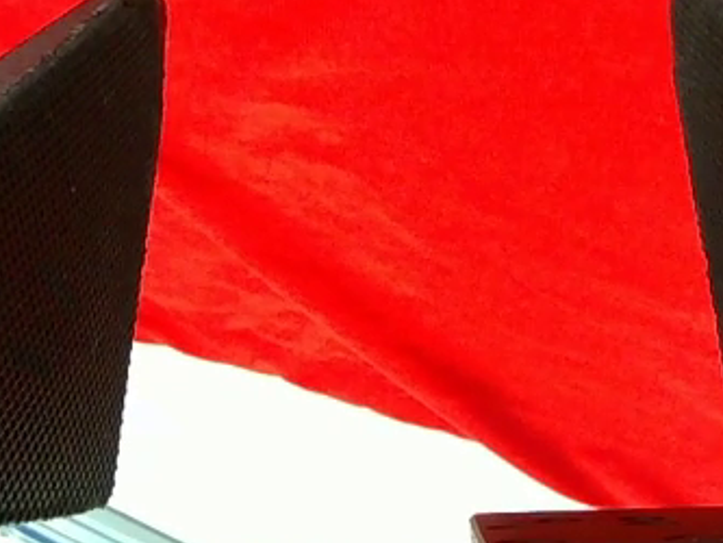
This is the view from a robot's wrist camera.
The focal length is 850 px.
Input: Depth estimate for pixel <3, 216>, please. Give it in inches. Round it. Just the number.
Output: 4
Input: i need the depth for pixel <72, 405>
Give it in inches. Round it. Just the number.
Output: 4
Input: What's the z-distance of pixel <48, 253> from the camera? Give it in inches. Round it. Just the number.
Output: 4
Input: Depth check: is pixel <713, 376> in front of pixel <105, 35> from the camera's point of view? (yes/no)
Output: no
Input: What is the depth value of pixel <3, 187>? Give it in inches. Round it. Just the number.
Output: 4
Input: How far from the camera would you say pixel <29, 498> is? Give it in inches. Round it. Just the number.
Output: 4
